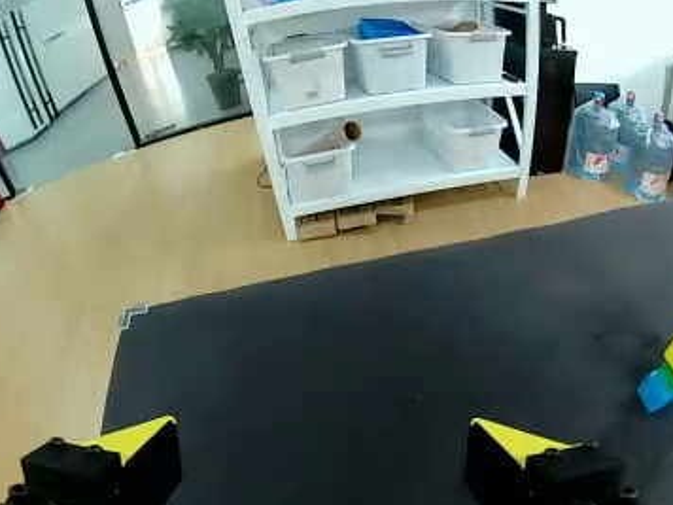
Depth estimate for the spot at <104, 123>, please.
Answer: 282 cm
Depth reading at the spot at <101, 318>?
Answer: 153 cm
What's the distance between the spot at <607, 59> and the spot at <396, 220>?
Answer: 172 cm
